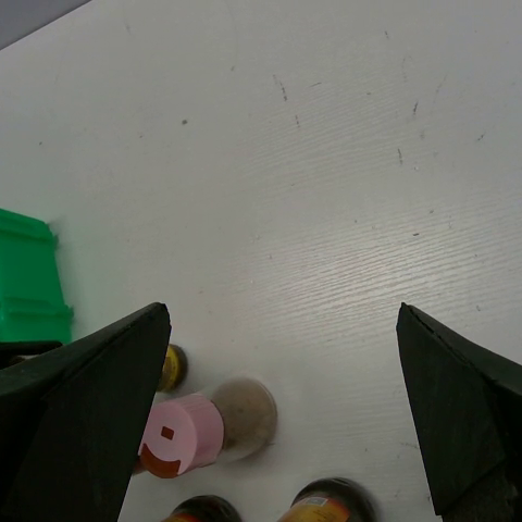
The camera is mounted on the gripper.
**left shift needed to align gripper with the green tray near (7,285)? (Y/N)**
Y

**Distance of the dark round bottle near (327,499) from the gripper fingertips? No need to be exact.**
20 centimeters

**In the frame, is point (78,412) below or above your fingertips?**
below

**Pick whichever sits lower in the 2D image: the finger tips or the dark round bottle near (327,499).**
the dark round bottle near (327,499)

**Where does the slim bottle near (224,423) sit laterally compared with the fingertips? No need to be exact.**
5 centimeters to the left

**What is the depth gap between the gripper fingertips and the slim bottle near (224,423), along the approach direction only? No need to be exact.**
2 centimeters

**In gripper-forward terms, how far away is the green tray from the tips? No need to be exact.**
15 centimeters

